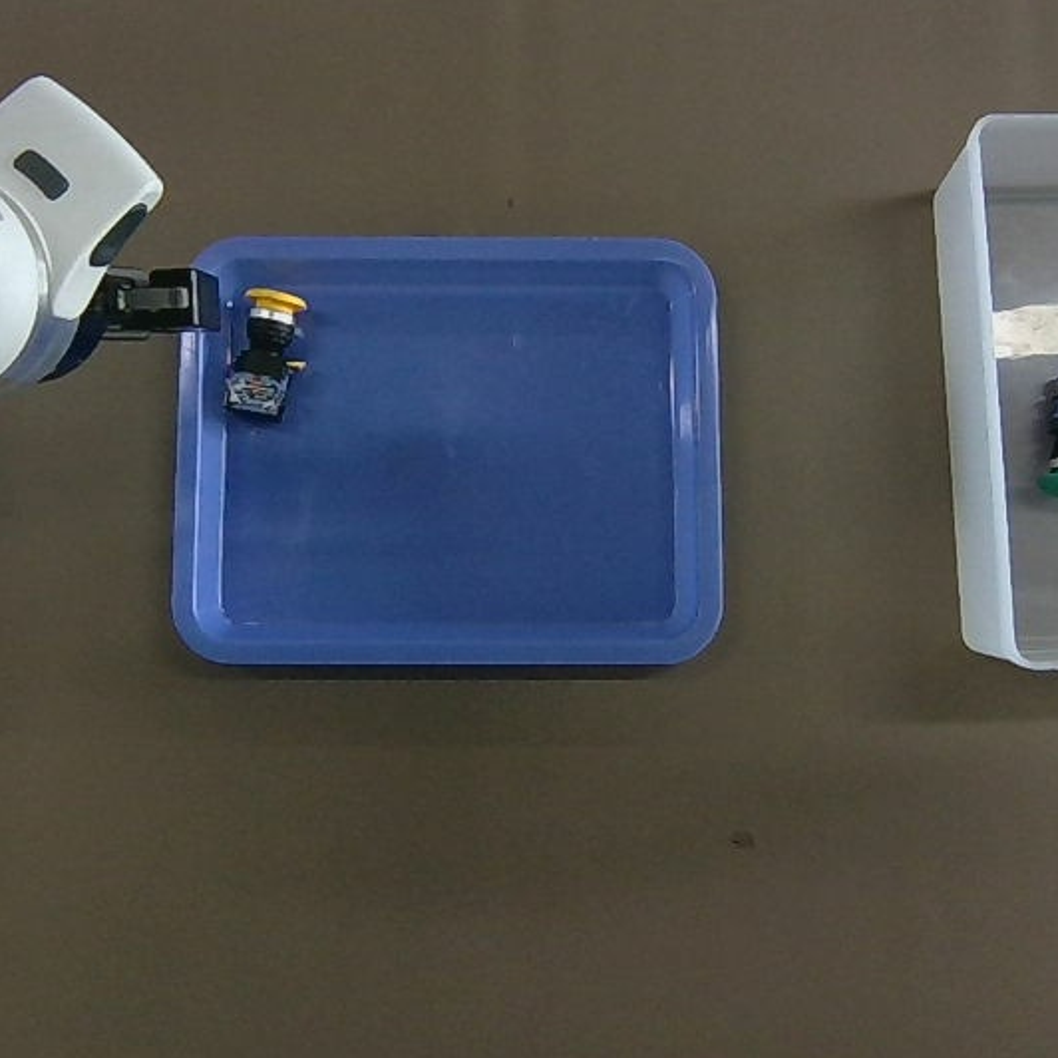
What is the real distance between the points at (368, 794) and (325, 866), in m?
0.051
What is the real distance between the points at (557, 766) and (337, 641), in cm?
15.9
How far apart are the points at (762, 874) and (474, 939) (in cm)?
18.4
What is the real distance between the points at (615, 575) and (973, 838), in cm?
27.6
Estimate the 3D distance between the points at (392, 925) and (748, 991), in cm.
22.4
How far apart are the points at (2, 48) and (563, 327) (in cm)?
42.2
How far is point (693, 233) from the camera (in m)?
0.898
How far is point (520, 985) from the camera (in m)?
0.841
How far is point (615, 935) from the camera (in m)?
0.845
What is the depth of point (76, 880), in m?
0.844
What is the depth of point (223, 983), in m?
0.832
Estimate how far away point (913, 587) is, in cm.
87.2
